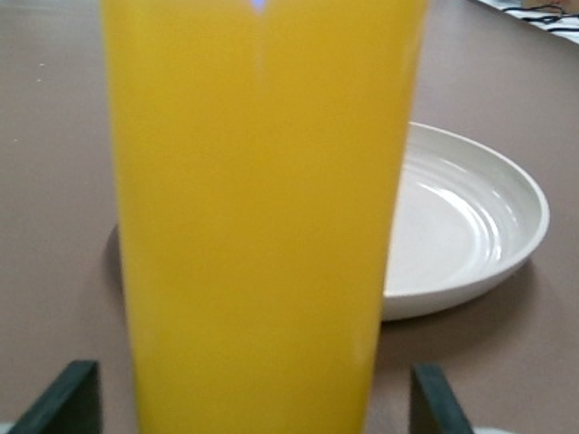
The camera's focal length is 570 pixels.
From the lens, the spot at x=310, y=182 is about 0.086 m away.
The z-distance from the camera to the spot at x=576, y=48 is 0.754 m.
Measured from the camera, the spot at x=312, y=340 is 0.103 m away.
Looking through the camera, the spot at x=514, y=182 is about 0.283 m away.
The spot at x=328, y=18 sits 0.074 m from the camera.
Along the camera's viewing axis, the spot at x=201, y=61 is 0.077 m out.
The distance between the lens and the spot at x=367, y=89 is 0.082 m.
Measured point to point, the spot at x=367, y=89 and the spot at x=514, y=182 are 0.226 m apart.
